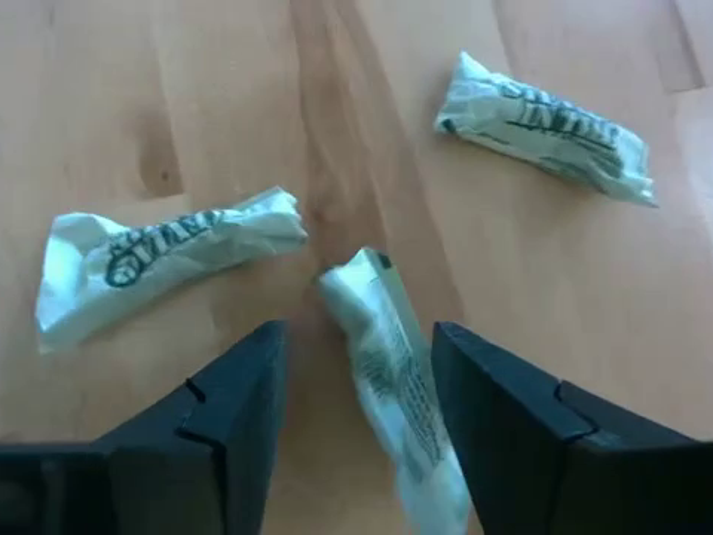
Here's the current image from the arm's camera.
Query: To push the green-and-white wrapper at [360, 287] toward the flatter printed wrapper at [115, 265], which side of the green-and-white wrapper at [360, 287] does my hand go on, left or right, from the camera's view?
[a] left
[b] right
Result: [b] right
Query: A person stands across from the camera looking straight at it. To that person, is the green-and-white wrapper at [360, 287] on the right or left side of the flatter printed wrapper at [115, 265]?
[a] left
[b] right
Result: [a] left
